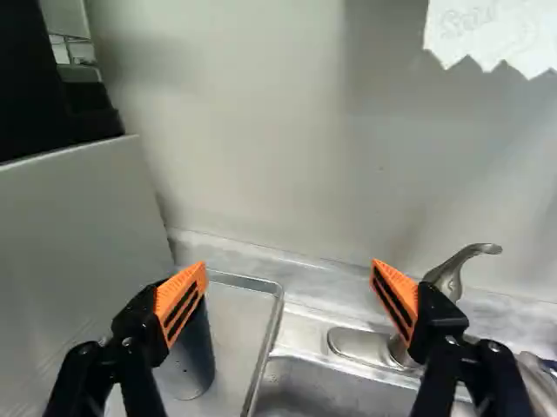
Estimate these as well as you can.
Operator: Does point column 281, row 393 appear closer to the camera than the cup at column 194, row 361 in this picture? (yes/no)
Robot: no
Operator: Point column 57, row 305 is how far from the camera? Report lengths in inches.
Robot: 9.8 inches
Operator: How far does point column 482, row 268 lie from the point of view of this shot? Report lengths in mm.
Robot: 369 millimetres
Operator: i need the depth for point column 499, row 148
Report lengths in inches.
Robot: 11.0 inches
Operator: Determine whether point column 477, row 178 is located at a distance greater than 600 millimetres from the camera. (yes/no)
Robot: no
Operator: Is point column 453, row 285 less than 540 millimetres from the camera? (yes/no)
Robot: yes
